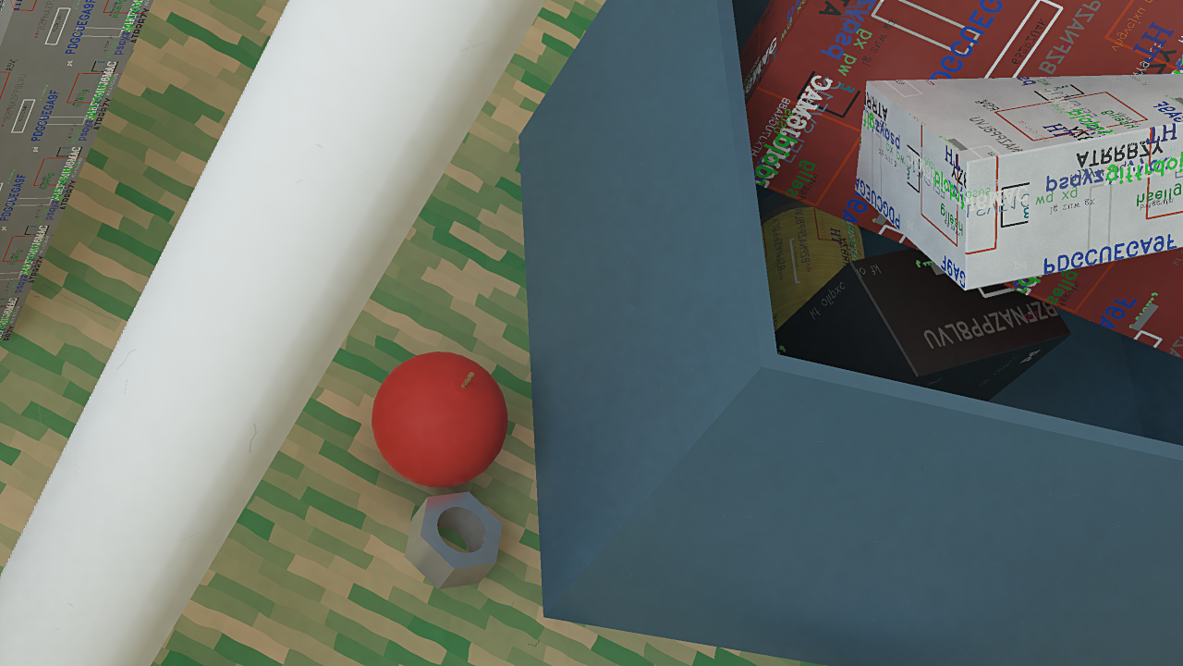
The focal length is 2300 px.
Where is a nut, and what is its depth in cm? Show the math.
Pixel: (466, 525)
Edges: (420, 508), (487, 573)
Size in pixels = √((487 − 420)² + (573 − 508)²) = 93 px
Physical size ≈ 4.3 cm
Depth = focal length × physical size ÷ size in pixels = 2300 × 4.3 ÷ 93 = 106.3 cm
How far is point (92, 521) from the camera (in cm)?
67.9
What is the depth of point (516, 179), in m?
1.245
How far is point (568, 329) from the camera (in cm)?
113.6
